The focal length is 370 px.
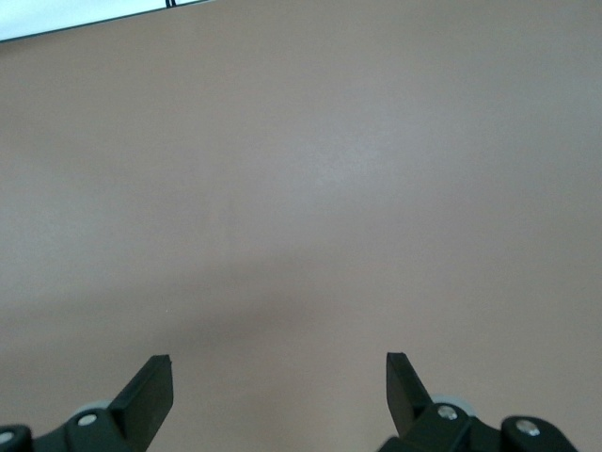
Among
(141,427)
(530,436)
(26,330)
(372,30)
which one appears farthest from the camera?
(26,330)

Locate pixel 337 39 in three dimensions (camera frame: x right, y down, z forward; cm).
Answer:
(5.7, -31.7, 60.9)

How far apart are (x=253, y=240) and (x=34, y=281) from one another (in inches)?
15.61

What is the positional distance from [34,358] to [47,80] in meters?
0.49

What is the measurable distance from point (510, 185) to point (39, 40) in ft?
2.77

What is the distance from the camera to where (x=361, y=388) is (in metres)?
0.66

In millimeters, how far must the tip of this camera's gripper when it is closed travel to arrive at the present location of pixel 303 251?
477

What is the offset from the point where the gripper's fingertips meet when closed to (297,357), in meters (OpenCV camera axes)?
(0.001, 0.173, 0.488)

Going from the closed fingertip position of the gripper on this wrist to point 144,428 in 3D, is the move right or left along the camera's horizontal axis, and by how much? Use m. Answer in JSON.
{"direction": "left", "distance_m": 0.045}

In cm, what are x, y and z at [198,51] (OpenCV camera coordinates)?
(-17.7, -29.8, 61.2)

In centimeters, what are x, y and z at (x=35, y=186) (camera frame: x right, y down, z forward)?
(-46.8, -7.1, 62.9)

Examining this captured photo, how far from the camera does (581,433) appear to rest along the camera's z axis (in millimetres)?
660

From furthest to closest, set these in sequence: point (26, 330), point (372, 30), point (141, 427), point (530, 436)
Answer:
point (26, 330) → point (372, 30) → point (141, 427) → point (530, 436)

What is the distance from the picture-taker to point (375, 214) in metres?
0.64

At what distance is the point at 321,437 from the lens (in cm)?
66.3

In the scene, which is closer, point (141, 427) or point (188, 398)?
point (141, 427)

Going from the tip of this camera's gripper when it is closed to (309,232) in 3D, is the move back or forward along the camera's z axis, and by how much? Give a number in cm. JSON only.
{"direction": "forward", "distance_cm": 47.5}

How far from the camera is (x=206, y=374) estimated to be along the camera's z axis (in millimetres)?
654

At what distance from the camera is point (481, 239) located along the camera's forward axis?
24.94 inches

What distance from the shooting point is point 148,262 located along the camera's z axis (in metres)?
0.64

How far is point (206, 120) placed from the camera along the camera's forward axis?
621 mm

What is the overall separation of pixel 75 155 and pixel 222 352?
42.9 cm

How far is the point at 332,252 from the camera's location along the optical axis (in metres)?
0.64

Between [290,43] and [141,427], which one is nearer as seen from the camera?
[141,427]

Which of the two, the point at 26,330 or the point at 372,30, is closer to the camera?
the point at 372,30

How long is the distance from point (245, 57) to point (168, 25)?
0.458ft

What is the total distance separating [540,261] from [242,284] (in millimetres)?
528
